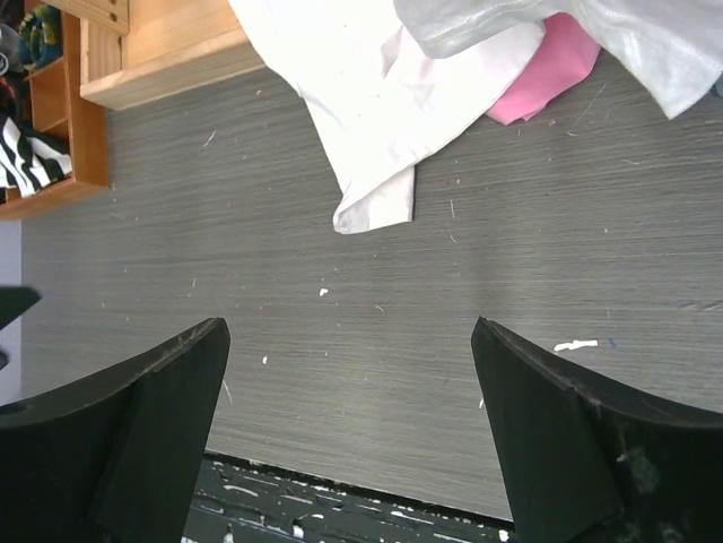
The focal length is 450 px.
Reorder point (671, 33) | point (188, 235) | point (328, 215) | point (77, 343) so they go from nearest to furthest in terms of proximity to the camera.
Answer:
point (671, 33)
point (328, 215)
point (188, 235)
point (77, 343)

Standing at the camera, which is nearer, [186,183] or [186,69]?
[186,69]

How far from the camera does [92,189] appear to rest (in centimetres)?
61.4

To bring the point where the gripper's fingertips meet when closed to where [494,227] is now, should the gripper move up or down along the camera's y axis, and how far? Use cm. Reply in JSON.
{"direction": "up", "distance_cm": 5.9}

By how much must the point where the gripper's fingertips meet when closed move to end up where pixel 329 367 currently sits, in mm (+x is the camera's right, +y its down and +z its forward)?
(-24, 74, 302)

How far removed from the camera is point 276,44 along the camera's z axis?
384mm

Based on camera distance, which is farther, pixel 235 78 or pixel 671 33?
pixel 235 78

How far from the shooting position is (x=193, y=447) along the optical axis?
12.1 centimetres

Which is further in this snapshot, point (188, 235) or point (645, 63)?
point (188, 235)

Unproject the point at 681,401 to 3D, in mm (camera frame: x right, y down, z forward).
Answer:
(235, 90, 316)

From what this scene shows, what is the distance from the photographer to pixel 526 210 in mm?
366

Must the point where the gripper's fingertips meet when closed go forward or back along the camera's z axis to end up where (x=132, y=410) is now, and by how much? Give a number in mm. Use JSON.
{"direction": "back", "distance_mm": 62}

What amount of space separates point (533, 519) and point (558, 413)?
0.032 metres

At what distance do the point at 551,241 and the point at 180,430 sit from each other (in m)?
0.326

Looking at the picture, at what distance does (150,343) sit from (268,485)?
0.791 ft

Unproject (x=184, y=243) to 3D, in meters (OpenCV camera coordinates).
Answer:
(-0.212, -0.041, 0.549)

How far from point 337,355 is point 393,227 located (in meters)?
0.139

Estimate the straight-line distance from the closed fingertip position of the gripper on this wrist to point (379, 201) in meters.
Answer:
0.266

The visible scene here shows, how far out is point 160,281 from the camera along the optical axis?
56.8 cm

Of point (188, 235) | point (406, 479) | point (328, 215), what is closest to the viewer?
point (406, 479)

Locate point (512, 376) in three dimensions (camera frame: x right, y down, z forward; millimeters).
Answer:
(41, 26, 115)

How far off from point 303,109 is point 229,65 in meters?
0.104

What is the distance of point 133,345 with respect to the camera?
23.42 inches

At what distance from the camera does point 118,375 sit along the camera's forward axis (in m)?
0.095

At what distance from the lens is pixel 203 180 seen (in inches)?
21.03

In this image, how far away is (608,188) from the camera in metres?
0.338

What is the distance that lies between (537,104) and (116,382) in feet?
1.165
